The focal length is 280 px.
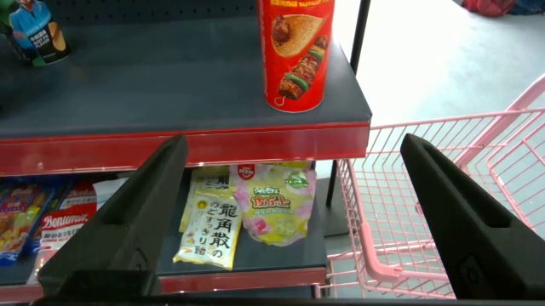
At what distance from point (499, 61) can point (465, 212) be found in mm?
2788

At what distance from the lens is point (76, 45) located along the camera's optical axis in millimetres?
418

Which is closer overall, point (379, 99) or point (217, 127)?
point (217, 127)

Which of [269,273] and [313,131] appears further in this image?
[269,273]

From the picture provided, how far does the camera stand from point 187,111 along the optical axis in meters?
0.300

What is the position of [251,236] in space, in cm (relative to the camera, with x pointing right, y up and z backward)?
(-4.8, -19.8, -67.0)

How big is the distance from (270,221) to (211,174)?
8.90 inches

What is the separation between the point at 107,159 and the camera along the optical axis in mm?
288

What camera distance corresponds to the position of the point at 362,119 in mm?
296

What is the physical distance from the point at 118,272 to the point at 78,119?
29.6 centimetres

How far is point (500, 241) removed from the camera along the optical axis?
0.239 ft

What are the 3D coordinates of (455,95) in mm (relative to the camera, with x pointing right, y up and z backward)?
(1273, 418, -1884)

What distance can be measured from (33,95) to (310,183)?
1.467 ft

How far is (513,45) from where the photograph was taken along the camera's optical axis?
226.1cm

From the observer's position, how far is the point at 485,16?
100.80 inches

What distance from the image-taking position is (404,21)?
249.5 centimetres

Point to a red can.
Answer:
[295,55]

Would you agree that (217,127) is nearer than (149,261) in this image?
No

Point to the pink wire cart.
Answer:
[380,270]
